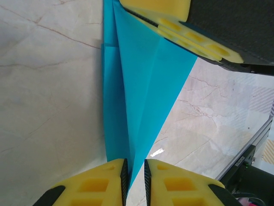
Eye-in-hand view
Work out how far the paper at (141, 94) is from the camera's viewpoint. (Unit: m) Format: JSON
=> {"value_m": 0.110}
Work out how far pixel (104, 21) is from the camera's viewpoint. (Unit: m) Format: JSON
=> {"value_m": 0.083}
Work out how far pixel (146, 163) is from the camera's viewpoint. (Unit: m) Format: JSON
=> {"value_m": 0.085}
